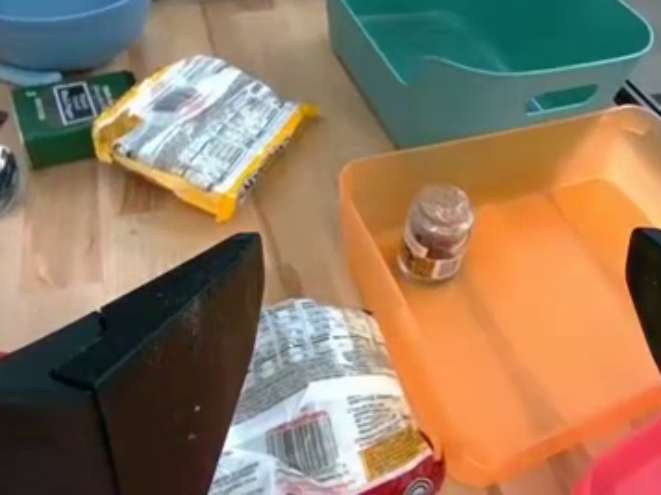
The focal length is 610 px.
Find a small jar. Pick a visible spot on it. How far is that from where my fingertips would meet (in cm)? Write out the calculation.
Where the fingertips would meet: pixel (462, 264), depth ≈ 10.9 cm
Small jar: pixel (437, 227), depth ≈ 35.4 cm
Forward = object depth − fingertip depth = 35.4 − 10.9 = 24.5 cm
Right of the fingertips ≈ 0.9 cm
Down from the fingertips ≈ 2.0 cm
Total distance = √(forward² + right² + down²) = √(24.5² + 0.9² + 2.0²) = 24.6 cm
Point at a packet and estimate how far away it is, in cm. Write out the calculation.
Position in the image: (199, 126)
Edge pixels: (128, 93), (265, 163)
Span in the image = √((265 − 128)² + (163 − 93)²) = 154 px
Physical span ≈ 10.6 cm
Depth = focal length × physical span ÷ span in the image = 610 × 10.6 ÷ 154 = 42.0 cm
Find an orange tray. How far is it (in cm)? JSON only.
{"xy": [524, 366], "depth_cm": 35.6}
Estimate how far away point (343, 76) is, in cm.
54.2
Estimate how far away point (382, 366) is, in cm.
29.6
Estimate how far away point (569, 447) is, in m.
0.316
